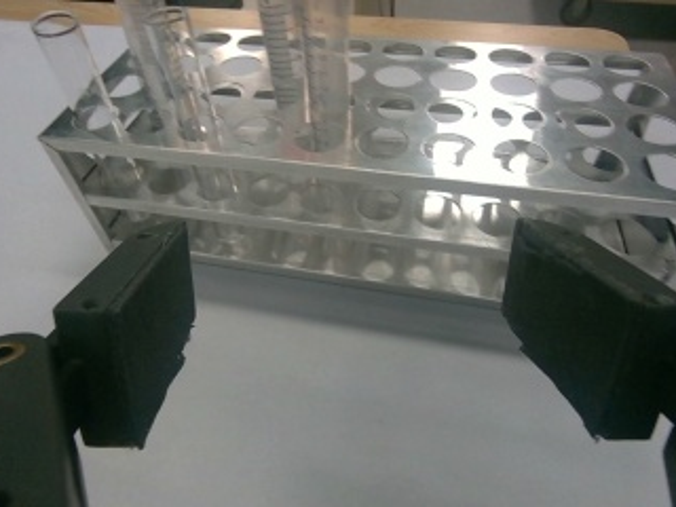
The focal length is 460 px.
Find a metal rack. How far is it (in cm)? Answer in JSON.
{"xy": [505, 132], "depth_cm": 16.3}
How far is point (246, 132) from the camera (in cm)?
17.3
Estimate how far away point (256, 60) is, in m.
0.21
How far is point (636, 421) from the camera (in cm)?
7.7
